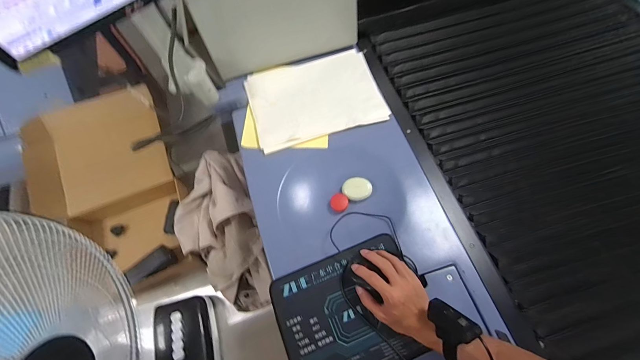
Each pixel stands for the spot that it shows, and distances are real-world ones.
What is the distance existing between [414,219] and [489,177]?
0.201 metres

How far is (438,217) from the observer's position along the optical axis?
577mm

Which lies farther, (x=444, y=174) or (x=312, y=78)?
(x=312, y=78)

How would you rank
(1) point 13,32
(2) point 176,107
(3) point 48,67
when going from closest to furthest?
(1) point 13,32 < (3) point 48,67 < (2) point 176,107

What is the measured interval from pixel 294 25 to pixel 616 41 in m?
0.835

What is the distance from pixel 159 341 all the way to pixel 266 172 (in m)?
0.535

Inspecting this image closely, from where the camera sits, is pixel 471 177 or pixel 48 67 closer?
pixel 471 177

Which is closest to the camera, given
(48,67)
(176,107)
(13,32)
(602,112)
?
(13,32)

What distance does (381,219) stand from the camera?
0.593 m

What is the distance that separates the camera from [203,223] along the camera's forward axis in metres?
0.777

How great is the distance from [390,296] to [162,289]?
670 millimetres

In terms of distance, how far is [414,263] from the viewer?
1.757ft

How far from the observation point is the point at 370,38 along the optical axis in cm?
78.9

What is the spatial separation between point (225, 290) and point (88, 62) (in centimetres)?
95.6

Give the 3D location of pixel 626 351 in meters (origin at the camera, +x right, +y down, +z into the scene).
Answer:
(0.569, 0.318, 0.536)

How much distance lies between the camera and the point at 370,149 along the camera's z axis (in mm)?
661

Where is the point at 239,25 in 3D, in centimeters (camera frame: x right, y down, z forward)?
(-18.9, -36.3, 67.9)

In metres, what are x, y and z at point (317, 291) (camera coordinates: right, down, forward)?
(-0.004, 0.202, 0.527)

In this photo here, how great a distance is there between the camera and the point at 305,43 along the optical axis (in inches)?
29.55

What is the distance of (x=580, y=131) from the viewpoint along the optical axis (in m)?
0.739

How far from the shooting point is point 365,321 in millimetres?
501

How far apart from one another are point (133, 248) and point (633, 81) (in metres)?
1.438

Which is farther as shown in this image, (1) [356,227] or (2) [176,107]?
(2) [176,107]
